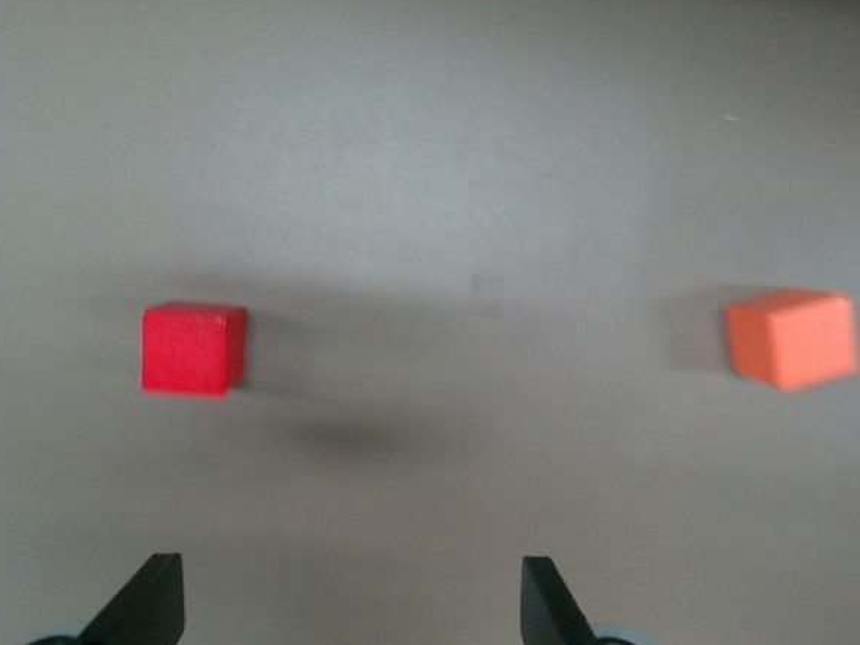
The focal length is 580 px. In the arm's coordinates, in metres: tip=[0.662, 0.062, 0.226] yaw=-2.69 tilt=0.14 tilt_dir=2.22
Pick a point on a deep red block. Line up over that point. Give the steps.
Deep red block: at (193, 341)
Where the gripper would land: (365, 366)
Offset right in the picture: about -0.099 m
Offset up in the picture: about 0.031 m
Picture right, in the arm's axes = (cos(yaw), sin(yaw)) = (cos(-2.69), sin(-2.69)) = (-0.900, -0.436)
Picture up, in the arm's axes = (-sin(yaw), cos(yaw)) = (0.436, -0.900)
Move = offset right * picture right + offset up * picture up = -0.099 * (-0.900, -0.436) + 0.031 * (0.436, -0.900) = (0.103, 0.015) m
New position = tip + move = (0.662, 0.062) + (0.103, 0.015) = (0.765, 0.077) m
Length of the move = sqrt(0.103^2 + 0.015^2) = 0.104 m
Lined up before the move (within 0.02 m)? 0.104 >= 0.02, so no
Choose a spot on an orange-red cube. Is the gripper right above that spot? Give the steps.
Orange-red cube: at (792, 337)
Where the gripper would land: (365, 366)
Offset right in the picture: about 0.262 m
Offset up in the picture: about 0.024 m
Picture right, in the arm's axes = (cos(yaw), sin(yaw)) = (cos(-2.69), sin(-2.69)) = (-0.900, -0.436)
Picture up, in the arm's axes = (-sin(yaw), cos(yaw)) = (0.436, -0.900)
Move = offset right * picture right + offset up * picture up = 0.262 * (-0.900, -0.436) + 0.024 * (0.436, -0.900) = (-0.225, -0.136) m
New position = tip + move = (0.662, 0.062) + (-0.225, -0.136) = (0.437, -0.074) m
Length of the move = sqrt((-0.225)^2 + (-0.136)^2) = 0.263 m
Lined up (within 0.02 m)? 0.263 >= 0.02, so no
